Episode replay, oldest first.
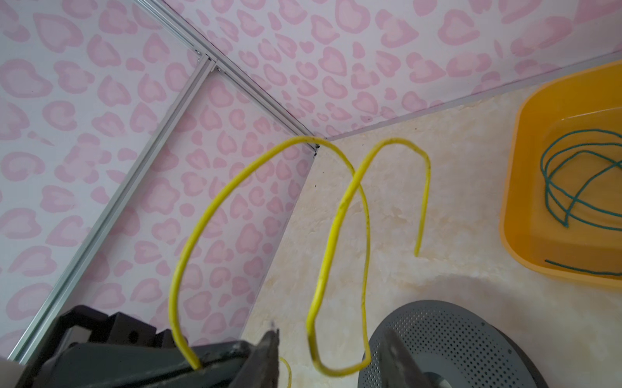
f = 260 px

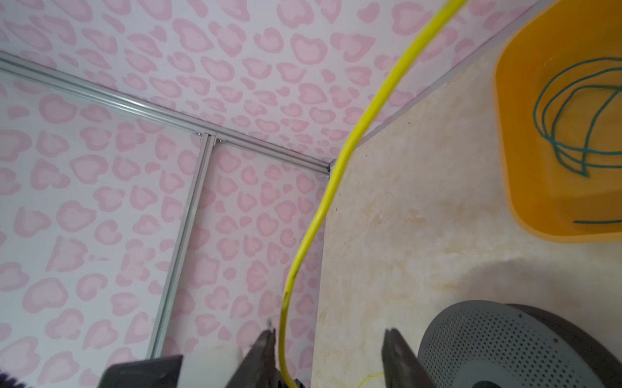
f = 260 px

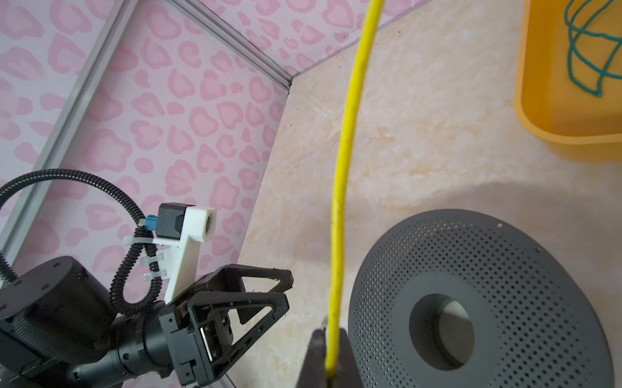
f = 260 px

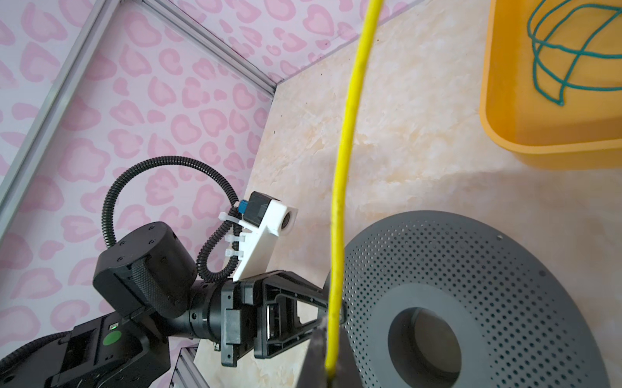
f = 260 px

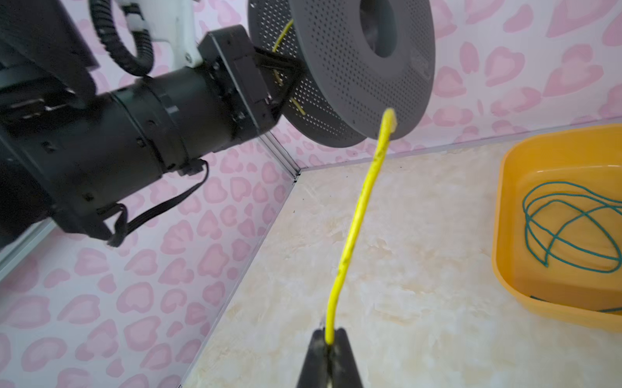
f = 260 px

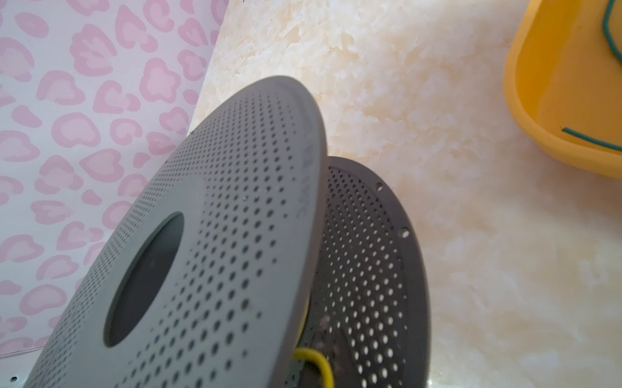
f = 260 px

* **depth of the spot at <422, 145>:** 238 mm.
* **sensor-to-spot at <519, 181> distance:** 184 mm.
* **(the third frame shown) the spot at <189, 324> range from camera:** 230 mm.
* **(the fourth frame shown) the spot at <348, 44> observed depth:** 566 mm.
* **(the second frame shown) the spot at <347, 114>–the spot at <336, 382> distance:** 608 mm.
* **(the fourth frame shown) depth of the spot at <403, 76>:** 402 mm.
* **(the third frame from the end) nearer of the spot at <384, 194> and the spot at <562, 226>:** The spot at <562, 226>.
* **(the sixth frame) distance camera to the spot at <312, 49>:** 363 mm.
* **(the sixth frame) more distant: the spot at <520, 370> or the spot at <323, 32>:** The spot at <323, 32>.
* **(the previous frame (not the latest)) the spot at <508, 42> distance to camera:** 393 mm.
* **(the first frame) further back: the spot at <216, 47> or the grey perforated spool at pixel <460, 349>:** The spot at <216, 47>.
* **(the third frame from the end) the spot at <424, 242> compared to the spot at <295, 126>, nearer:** The spot at <424, 242>.
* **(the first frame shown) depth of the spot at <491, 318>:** 311 mm.
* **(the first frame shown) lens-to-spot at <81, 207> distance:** 605 mm.
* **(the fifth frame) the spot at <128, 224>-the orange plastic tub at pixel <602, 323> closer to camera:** The spot at <128, 224>.
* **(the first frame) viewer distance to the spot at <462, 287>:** 352 mm.
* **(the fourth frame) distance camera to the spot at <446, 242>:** 212 mm.
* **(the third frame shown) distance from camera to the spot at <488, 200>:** 272 mm.
